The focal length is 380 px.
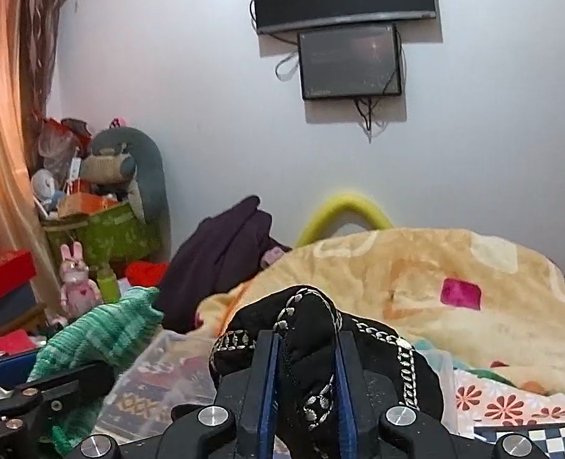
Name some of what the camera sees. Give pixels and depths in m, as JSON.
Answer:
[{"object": "dark purple garment", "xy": [220, 256], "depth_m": 0.947}]

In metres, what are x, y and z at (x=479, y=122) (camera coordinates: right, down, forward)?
(0.769, -0.433, 1.323)

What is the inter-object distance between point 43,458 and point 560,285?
0.89m

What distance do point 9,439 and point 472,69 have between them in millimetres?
1604

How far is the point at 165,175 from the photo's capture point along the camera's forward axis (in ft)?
6.07

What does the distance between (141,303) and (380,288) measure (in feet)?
2.13

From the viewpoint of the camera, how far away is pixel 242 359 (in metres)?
0.12

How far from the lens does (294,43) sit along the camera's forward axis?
4.817 feet

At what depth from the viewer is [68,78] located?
1879 mm

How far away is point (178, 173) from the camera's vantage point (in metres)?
1.83

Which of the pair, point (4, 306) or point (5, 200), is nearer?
point (4, 306)

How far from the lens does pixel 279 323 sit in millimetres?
123

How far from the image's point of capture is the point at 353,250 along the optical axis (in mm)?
846

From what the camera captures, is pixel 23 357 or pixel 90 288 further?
pixel 90 288

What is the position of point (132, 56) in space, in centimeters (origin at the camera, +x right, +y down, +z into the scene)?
(-78.1, -89.7, 172.0)

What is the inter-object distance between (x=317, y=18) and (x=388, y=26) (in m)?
0.28

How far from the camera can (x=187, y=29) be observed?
1590mm

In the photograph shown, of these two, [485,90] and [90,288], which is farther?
[485,90]
